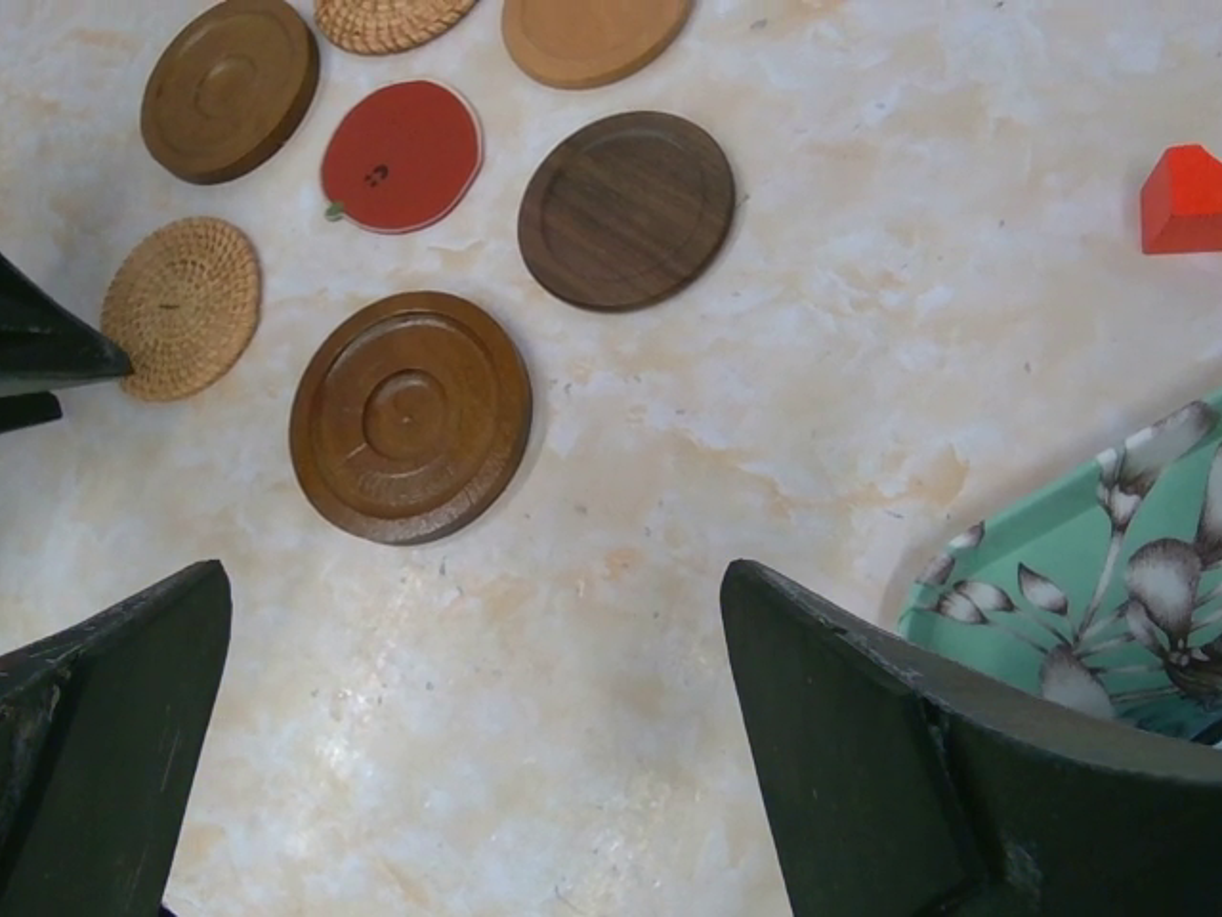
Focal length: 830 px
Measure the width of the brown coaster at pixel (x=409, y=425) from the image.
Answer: 10.9 cm.
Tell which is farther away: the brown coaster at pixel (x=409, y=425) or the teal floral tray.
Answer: The brown coaster.
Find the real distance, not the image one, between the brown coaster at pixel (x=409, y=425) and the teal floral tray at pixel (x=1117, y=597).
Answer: 25.3 cm.
